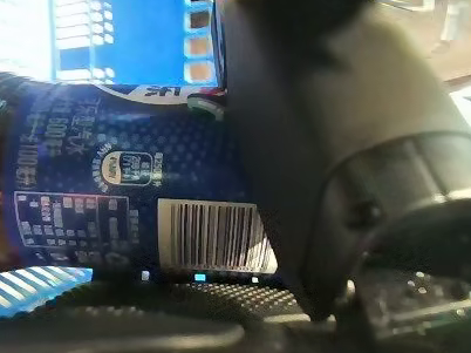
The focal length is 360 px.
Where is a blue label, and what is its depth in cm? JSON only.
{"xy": [95, 155], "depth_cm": 7.3}
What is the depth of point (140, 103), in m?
0.08
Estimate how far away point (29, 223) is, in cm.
7.5
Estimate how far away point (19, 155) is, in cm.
7.4
